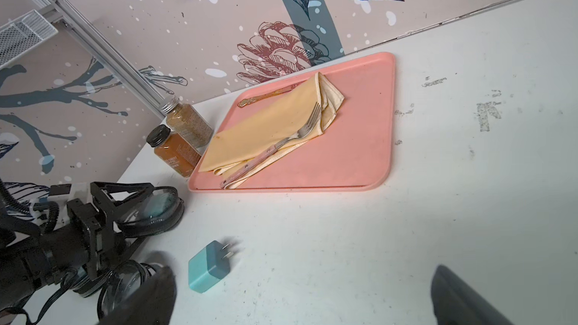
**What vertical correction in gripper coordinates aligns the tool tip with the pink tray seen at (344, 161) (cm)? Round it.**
The TCP, moving up or down in the gripper's frame to center on the pink tray seen at (344, 161), needs to go 11 cm down.

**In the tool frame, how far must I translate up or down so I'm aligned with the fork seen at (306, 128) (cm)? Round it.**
The up/down move of the end effector in its own frame that lines it up with the fork seen at (306, 128) is 10 cm down.

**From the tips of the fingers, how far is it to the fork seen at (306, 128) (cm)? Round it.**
Distance is 34 cm.

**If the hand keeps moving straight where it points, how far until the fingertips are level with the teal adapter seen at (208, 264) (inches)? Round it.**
Estimated 6 in.

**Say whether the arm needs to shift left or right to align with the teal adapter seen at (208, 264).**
Easy: left.

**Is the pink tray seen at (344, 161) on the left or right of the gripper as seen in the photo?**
Right, as far as I can tell.

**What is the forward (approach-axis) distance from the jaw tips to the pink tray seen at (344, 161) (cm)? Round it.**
24 cm in the pointing direction.

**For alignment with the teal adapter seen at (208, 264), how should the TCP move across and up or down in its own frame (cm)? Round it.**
It's 12 cm left and 20 cm down in the gripper's frame.

